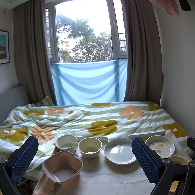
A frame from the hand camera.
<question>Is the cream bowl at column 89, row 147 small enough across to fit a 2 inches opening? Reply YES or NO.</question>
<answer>NO</answer>
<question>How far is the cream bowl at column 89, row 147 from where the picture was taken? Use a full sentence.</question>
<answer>The camera sees the cream bowl at column 89, row 147 at a depth of 21.7 inches.</answer>
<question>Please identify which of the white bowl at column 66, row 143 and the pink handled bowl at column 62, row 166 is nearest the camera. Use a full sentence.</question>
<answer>Between the pink handled bowl at column 62, row 166 and the white bowl at column 66, row 143, the nearer to the camera turns out to be the pink handled bowl.</answer>
